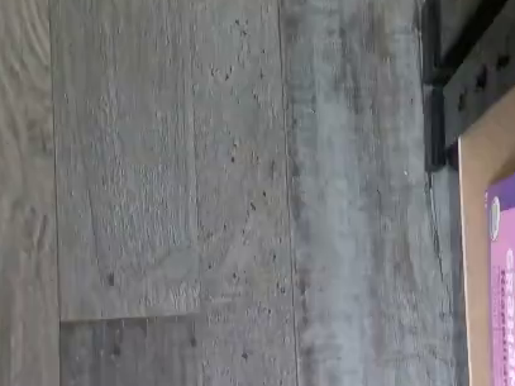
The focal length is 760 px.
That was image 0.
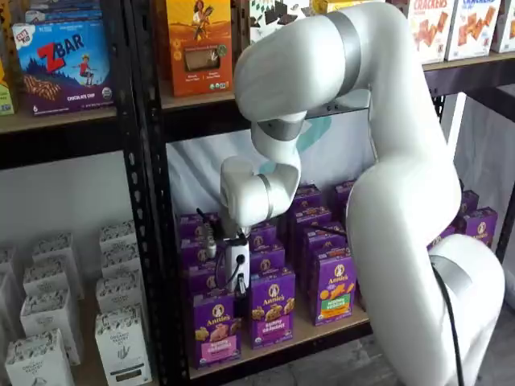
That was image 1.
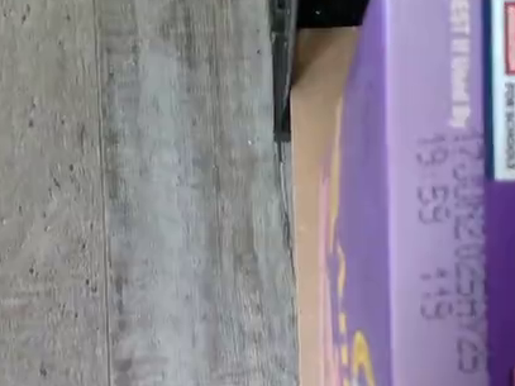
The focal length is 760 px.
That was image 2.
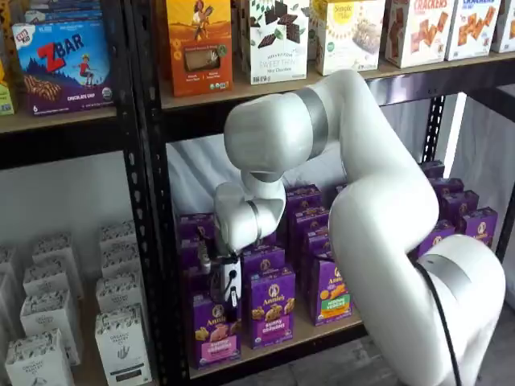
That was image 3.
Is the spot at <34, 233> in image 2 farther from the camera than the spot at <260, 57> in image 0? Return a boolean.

False

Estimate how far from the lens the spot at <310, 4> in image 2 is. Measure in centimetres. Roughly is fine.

29 cm.

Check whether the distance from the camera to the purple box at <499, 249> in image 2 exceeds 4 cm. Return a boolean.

True

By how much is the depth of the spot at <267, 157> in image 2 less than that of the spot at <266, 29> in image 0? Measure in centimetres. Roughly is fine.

10 cm.

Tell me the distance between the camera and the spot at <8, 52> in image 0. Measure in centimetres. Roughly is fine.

49 cm.

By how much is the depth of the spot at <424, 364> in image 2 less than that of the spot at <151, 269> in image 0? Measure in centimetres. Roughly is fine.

37 cm.

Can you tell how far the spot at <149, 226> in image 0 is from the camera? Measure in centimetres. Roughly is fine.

47 cm.

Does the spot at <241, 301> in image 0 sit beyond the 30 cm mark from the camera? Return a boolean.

True

